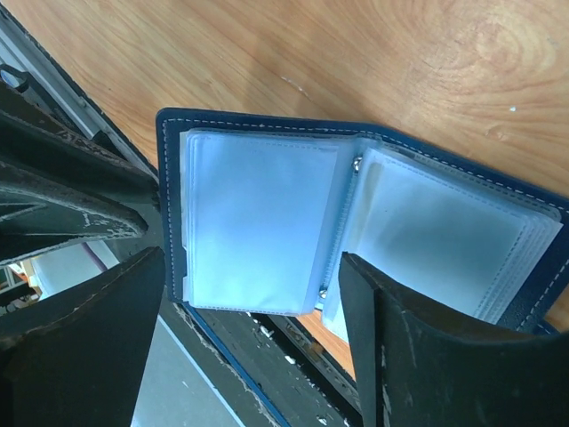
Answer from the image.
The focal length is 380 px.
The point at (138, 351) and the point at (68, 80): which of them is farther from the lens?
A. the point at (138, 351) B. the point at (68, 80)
B. the point at (68, 80)
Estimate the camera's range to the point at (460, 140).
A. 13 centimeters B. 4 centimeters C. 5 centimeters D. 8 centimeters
A. 13 centimeters
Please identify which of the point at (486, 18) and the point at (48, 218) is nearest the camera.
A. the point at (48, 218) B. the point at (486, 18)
B. the point at (486, 18)
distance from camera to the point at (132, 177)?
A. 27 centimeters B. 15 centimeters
B. 15 centimeters
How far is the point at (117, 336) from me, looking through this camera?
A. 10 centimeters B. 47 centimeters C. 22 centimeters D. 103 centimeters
A. 10 centimeters
